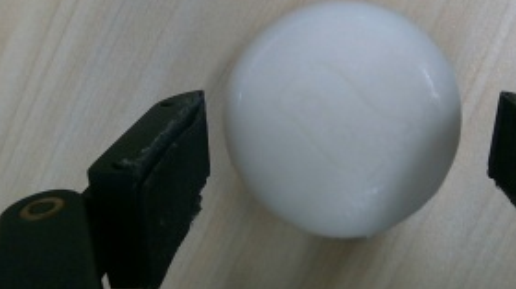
Is the breadth of the round white soap bar smaller than 3 centimetres?
No.
Tell me the distance from the viewpoint to the round white soap bar. (Unit: centimetres) Just the number.
10.1
